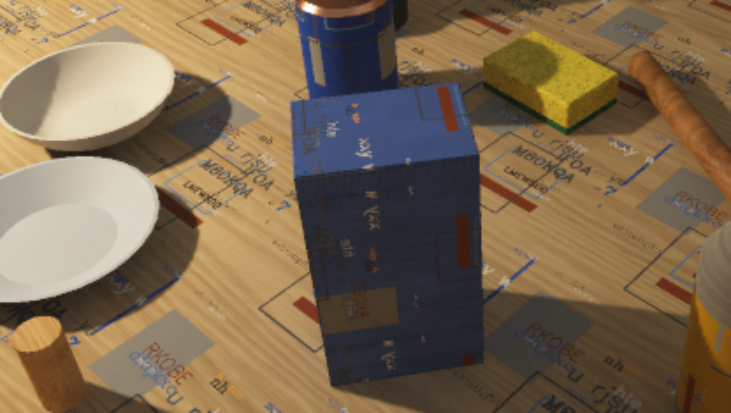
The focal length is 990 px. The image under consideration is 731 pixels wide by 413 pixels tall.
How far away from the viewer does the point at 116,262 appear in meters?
0.68

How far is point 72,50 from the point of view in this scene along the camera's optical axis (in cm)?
86.3

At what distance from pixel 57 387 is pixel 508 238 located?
0.30 meters

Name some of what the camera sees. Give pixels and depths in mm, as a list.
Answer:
- sponge (550, 81): 778 mm
- plate (46, 229): 742 mm
- cylinder (50, 364): 596 mm

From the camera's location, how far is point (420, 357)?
603mm

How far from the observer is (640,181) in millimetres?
725

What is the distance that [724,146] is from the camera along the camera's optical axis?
708 millimetres

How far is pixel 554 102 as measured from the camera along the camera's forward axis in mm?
764

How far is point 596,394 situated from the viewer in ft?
1.93

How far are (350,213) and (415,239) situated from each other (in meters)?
0.04

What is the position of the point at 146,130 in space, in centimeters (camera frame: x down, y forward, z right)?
(-6.2, 82.7, -17.3)

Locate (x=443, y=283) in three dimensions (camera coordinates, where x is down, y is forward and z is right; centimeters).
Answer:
(4.4, 56.3, 4.5)

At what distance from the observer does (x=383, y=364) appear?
0.60 meters
